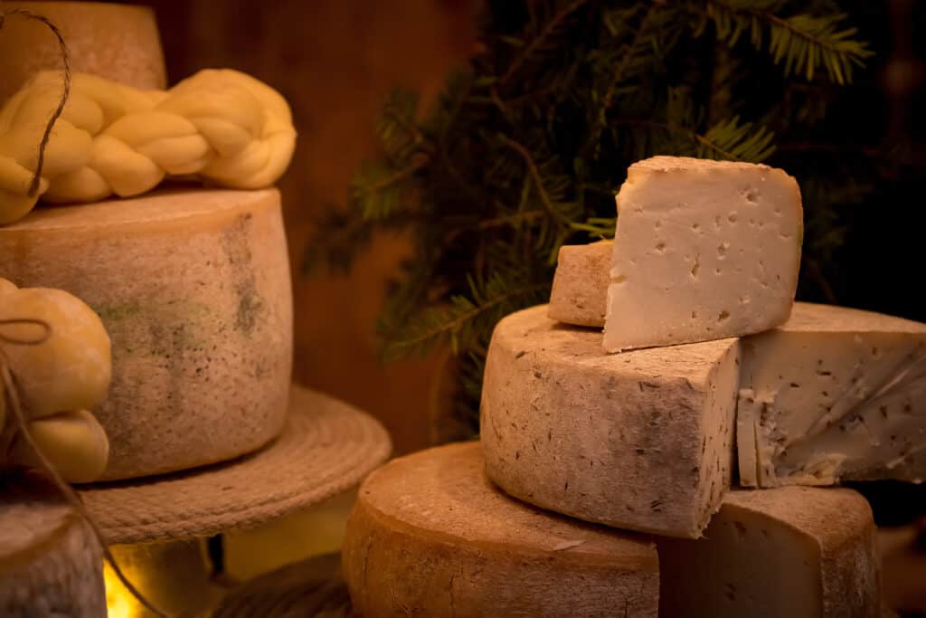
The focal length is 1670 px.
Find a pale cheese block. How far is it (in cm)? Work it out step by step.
Pixel: (609, 424)
Edge pixels: (483, 387), (732, 461)
Apparent size = √((732 − 483)² + (461 − 387)²) = 260 px
Real size ≈ 16.0 cm
Distance from the camera = focal length × real size ÷ apparent size = 1670 × 16.0 ÷ 260 = 102.8 cm
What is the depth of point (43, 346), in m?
0.899
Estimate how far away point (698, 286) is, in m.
1.068
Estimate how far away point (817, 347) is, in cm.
110.7
